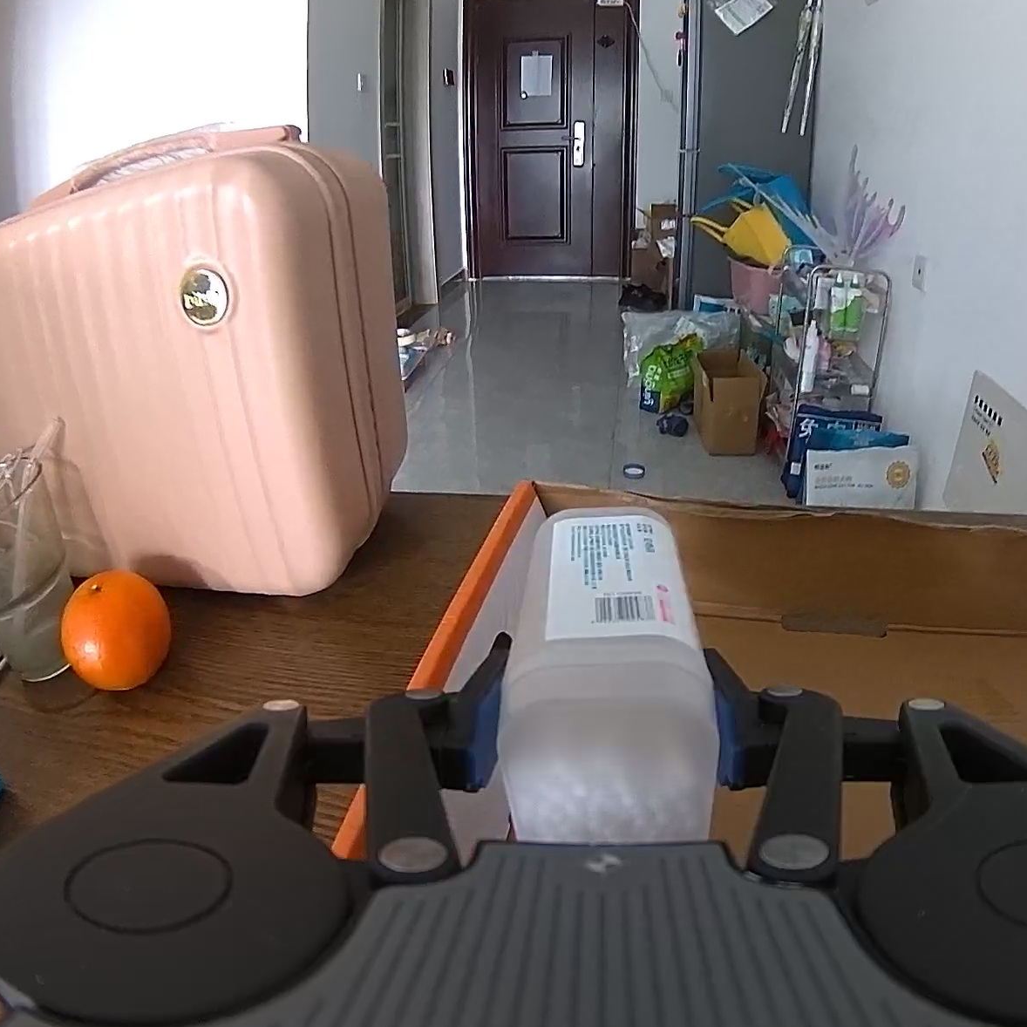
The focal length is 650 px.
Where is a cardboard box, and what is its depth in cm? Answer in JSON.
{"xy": [728, 389], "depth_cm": 204.2}
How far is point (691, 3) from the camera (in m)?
2.077
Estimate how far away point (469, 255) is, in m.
4.388
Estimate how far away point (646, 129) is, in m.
3.856
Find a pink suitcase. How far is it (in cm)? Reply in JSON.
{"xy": [195, 302], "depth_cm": 23.0}
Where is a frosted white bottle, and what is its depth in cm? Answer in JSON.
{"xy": [607, 724], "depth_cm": 10.1}
